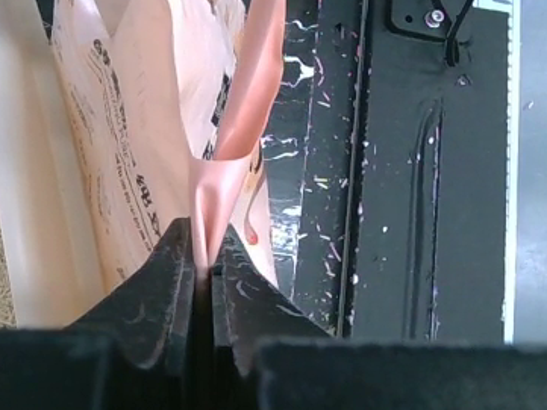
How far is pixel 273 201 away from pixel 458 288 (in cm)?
15.2

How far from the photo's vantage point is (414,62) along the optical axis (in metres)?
0.466

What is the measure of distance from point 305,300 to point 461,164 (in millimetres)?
159

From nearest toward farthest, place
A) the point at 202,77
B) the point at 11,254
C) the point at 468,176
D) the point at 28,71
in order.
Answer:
1. the point at 202,77
2. the point at 11,254
3. the point at 28,71
4. the point at 468,176

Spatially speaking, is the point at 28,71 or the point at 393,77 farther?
the point at 393,77

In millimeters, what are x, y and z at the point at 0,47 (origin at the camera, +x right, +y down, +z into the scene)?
(-133, -77, 272)

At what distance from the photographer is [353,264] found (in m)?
0.437

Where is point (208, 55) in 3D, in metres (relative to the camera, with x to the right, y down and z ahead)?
(-0.017, -0.039, 0.149)

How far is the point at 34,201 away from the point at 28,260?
0.026 meters

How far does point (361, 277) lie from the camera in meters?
0.435

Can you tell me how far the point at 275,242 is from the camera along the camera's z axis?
42.4 cm

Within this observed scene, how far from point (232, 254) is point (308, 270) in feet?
1.073

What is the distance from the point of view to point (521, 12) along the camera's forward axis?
1.643 feet

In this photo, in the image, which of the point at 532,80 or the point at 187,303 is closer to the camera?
the point at 187,303

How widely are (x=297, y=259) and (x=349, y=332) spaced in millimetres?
61

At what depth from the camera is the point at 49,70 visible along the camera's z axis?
30.2cm

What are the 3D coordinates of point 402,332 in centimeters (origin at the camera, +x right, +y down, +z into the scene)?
(9.0, 9.0, 43.9)

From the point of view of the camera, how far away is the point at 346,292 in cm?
44.0

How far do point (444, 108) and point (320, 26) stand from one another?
0.116 meters

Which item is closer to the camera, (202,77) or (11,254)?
(202,77)

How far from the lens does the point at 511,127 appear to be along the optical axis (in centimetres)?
48.4

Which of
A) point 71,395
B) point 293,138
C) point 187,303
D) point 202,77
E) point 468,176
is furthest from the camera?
point 468,176

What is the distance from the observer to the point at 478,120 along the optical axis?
1.560 ft
